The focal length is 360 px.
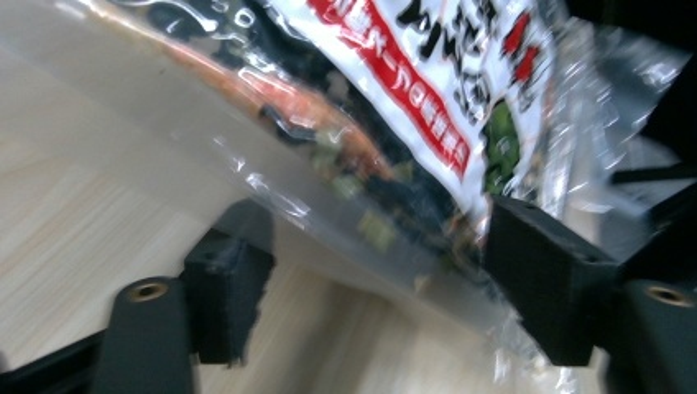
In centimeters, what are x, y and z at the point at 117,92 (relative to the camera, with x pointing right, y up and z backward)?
(-10.7, 4.9, -16.4)

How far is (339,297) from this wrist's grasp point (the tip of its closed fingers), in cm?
4.4

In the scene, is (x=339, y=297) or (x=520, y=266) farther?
(x=339, y=297)

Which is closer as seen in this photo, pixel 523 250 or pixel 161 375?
pixel 161 375

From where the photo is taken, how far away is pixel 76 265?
0.12 metres

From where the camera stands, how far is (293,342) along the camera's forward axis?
126 millimetres

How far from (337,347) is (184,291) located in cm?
7.9

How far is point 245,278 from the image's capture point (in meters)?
0.07

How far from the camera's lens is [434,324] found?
0.476 ft

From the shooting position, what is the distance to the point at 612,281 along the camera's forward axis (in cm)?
6.9

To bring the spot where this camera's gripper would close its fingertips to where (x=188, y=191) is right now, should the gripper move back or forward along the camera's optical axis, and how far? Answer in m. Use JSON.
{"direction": "forward", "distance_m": 0.034}

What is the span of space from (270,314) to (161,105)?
10.7cm

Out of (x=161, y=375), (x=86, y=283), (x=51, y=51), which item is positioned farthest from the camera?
(x=51, y=51)

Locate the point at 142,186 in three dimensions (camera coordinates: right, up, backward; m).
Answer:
(-0.083, 0.004, -0.143)

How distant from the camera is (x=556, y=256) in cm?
7.5

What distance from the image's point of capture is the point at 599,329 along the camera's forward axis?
7.2cm

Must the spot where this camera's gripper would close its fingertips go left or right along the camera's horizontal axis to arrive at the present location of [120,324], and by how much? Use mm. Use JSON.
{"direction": "left", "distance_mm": 44}

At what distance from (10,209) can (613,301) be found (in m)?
0.18

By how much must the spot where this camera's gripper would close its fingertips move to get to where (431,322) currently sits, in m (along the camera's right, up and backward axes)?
(0.024, -0.044, -0.032)

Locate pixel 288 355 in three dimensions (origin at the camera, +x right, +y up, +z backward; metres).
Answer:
(-0.021, -0.055, -0.123)

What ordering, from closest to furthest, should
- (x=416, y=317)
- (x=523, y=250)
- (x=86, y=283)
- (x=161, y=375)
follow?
(x=161, y=375)
(x=523, y=250)
(x=86, y=283)
(x=416, y=317)

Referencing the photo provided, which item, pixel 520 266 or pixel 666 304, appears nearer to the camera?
pixel 666 304

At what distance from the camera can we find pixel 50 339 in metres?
0.11

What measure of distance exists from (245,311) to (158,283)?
0.061 feet

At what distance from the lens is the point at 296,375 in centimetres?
12.0

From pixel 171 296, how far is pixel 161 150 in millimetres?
113

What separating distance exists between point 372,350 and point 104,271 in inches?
3.87
